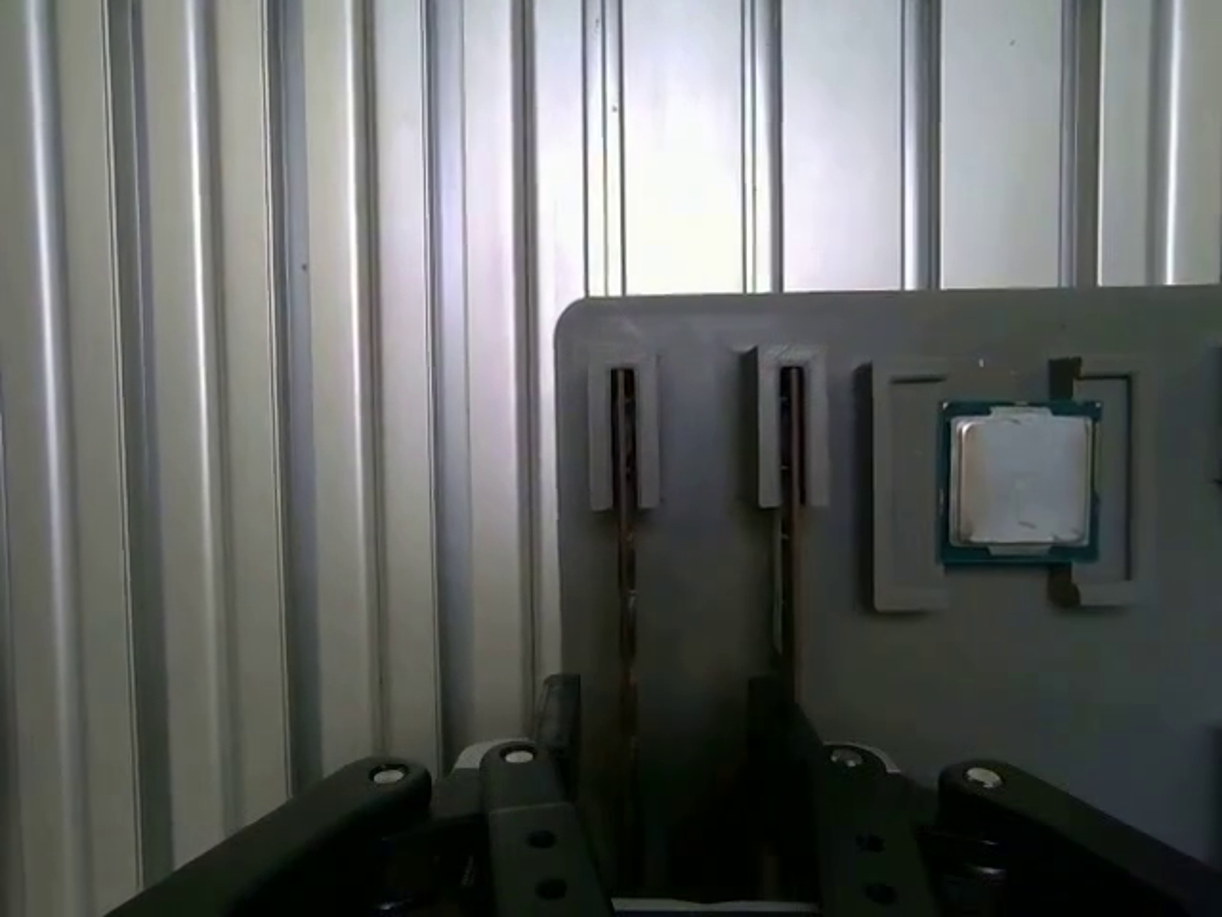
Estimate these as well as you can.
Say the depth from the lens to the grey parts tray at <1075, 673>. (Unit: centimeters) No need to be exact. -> 18cm from the camera.
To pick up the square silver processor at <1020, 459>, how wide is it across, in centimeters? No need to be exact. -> The square silver processor at <1020, 459>: about 3cm.
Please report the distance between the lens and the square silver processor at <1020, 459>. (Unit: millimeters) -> I'd say 169mm.
